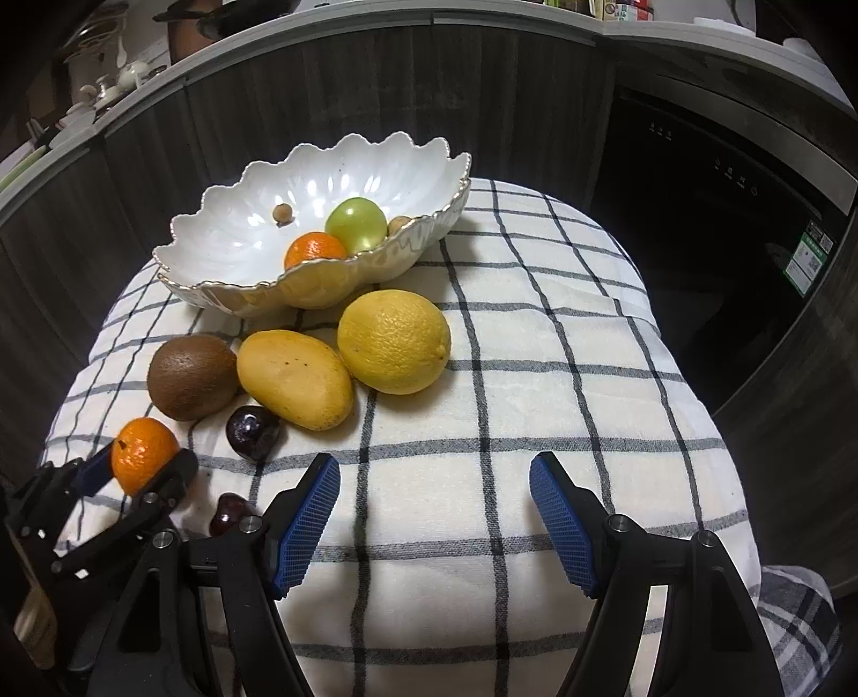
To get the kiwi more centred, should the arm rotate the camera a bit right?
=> no
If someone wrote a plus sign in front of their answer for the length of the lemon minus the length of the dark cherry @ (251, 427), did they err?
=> no
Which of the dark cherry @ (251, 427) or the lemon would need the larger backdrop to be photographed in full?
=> the lemon
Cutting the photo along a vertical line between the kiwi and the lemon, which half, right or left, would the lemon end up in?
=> right
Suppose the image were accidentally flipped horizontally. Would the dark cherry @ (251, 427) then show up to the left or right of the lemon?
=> right
